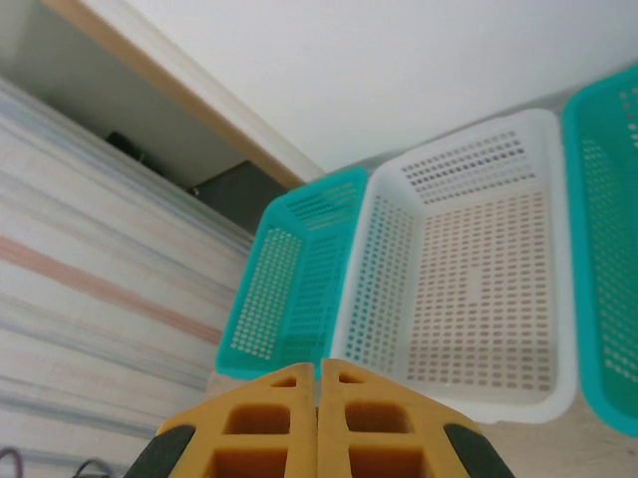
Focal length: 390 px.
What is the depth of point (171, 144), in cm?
343.2
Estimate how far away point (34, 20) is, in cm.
250.3
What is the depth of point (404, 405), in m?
0.070
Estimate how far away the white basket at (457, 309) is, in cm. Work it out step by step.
Real size ≈ 26.4 cm
Edge pixels: (346, 276), (570, 264)
Size in the image = √((570 − 346)² + (276 − 264)²) = 224 px
Distance from the camera = focal length × real size ÷ size in the image = 390 × 26.4 ÷ 224 = 46.0 cm
